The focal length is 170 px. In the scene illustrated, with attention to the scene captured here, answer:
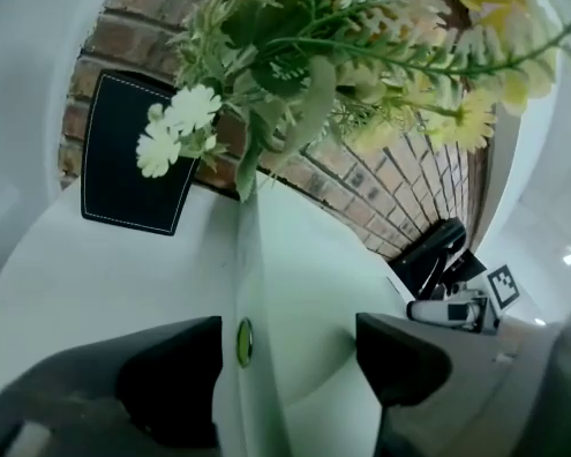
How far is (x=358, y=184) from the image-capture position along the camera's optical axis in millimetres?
359

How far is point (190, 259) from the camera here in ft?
0.496

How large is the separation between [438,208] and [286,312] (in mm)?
830

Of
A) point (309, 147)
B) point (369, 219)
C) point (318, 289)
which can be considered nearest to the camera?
point (318, 289)

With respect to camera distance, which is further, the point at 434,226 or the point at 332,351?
the point at 434,226

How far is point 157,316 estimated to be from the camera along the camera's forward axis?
0.322 ft

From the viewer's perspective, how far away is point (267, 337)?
6.5 cm

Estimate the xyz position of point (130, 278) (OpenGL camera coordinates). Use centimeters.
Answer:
(-11.5, -3.8, -10.2)

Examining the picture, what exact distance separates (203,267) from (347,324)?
132 mm

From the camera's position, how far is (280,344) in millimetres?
64

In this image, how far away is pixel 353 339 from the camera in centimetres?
8.6

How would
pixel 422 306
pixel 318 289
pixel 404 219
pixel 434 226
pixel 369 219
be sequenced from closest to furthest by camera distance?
pixel 318 289 → pixel 422 306 → pixel 369 219 → pixel 404 219 → pixel 434 226

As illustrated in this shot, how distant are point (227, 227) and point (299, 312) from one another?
0.167 meters

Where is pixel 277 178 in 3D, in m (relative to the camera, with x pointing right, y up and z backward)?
(-0.014, 0.086, -0.290)

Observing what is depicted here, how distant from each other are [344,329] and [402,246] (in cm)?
74.0

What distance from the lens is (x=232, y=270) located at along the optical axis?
0.573ft

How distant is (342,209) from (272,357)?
37.4 cm

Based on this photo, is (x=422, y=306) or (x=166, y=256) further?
(x=422, y=306)

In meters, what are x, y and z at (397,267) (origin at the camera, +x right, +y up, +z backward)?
(0.506, -0.177, -0.700)

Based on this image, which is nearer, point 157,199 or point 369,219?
point 157,199

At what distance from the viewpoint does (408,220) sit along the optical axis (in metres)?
0.551

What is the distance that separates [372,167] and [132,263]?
417mm

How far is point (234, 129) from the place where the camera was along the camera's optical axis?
0.218 m
